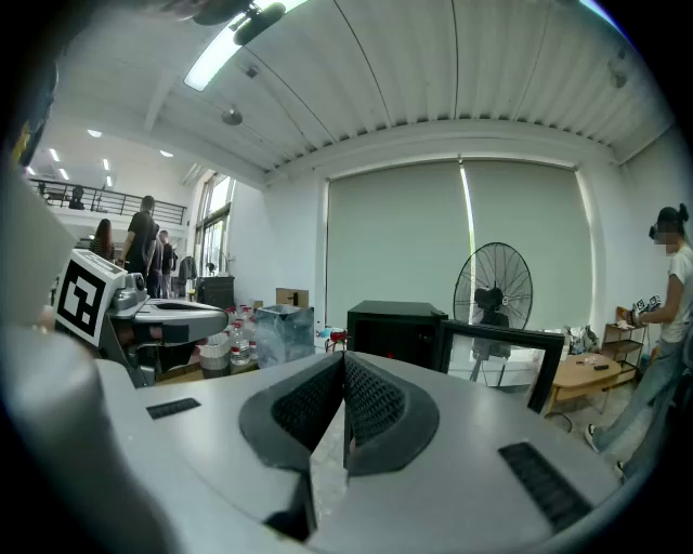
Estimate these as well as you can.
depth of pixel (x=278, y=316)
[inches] Estimated at 61.1 inches.
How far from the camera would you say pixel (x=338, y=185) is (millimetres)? Depth: 2120 millimetres.
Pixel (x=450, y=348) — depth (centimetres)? It's 49.3 centimetres away.
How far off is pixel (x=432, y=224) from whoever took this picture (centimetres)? It's 161.8 centimetres away.
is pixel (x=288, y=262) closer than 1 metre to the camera no
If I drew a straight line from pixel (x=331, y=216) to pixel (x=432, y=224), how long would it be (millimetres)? It comes to 1279 millimetres.
